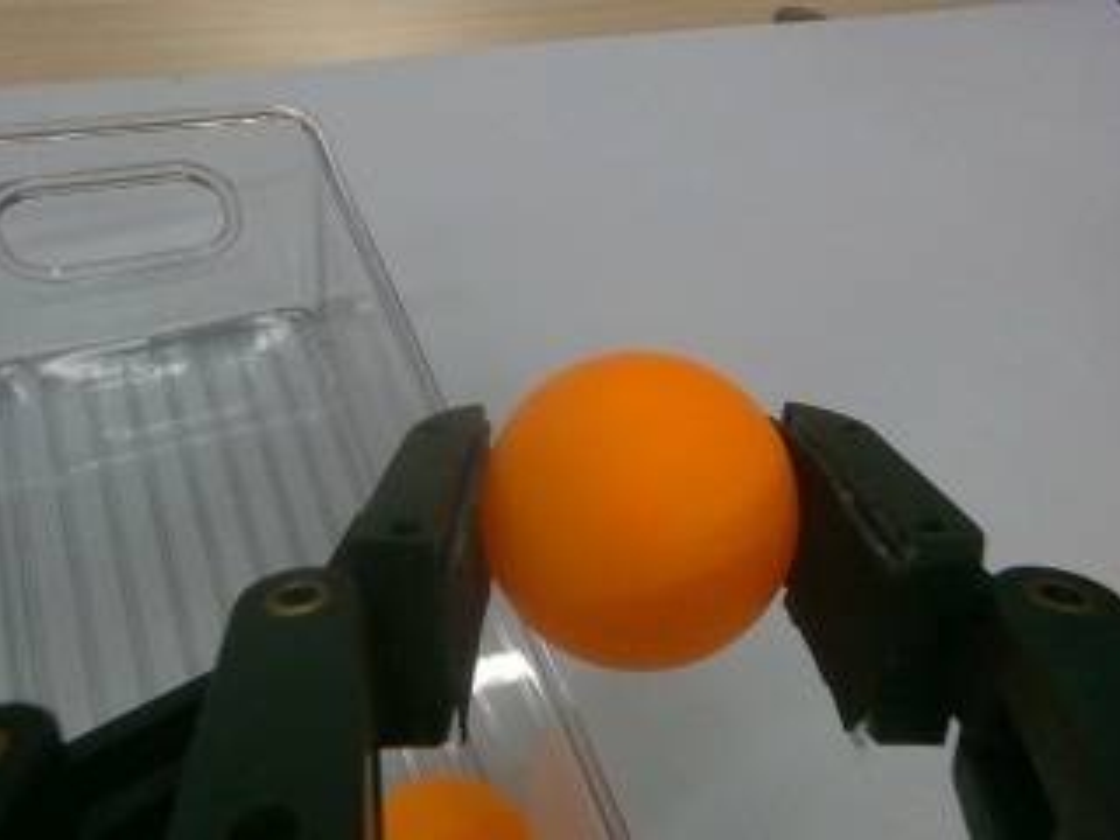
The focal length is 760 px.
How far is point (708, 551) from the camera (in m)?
0.075
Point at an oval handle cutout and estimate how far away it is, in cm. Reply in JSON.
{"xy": [89, 225], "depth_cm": 19.1}
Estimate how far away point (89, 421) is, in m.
0.206
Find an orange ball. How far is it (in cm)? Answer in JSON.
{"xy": [638, 484], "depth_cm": 7.2}
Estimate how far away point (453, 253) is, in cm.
26.5
